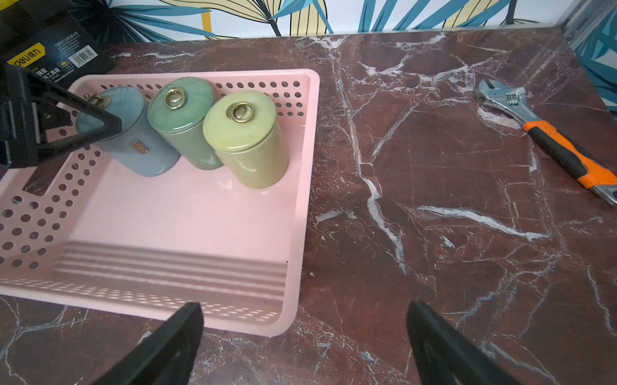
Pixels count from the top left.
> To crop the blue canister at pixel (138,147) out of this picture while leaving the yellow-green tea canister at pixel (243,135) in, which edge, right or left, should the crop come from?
left
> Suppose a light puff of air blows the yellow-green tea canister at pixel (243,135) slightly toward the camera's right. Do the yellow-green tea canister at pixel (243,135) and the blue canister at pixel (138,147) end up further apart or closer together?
further apart
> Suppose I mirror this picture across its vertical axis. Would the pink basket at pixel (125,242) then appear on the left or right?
right
